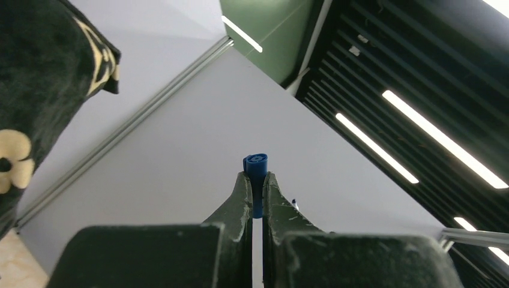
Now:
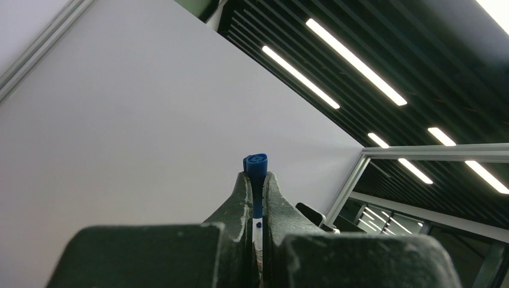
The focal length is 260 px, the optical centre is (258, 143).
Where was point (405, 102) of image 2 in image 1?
[505, 185]
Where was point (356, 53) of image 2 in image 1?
[439, 127]
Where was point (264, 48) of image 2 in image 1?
[338, 115]
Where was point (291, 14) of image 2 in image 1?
[367, 85]
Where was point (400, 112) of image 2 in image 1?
[498, 196]
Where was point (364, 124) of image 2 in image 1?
[447, 204]
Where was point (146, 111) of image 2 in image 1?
[224, 160]
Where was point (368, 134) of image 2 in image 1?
[454, 217]
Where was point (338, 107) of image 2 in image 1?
[416, 181]
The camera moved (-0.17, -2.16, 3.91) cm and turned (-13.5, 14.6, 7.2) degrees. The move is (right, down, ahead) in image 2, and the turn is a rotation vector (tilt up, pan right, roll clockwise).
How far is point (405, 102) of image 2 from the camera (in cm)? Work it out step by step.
Match in image 1: (505, 185)
Lens distortion: small
Without the rotation = (505, 185) rotated by (13.5, -14.6, -7.2) degrees = (401, 99)
Parallax in x = 401 - 405 = -4 px, too small to triangulate
Estimated depth: about 232.6 cm
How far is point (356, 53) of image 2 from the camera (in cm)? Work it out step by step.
Match in image 1: (439, 127)
Lens distortion: small
Without the rotation = (439, 127) rotated by (13.5, -14.6, -7.2) degrees = (353, 52)
Parallax in x = 353 - 356 = -3 px, too small to triangulate
Estimated depth: about 222.6 cm
